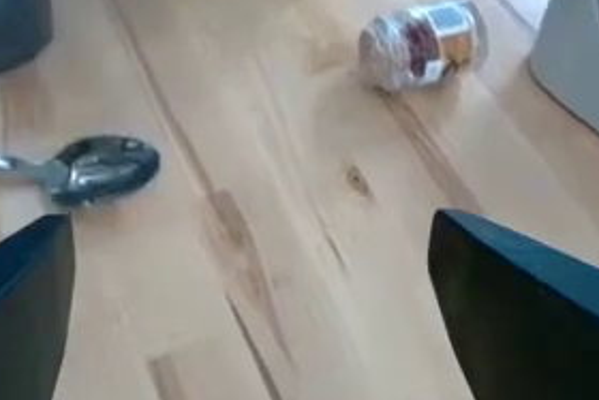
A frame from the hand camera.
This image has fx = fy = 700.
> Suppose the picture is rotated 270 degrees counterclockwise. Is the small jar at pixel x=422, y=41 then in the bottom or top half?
bottom
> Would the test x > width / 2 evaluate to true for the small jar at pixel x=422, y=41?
yes
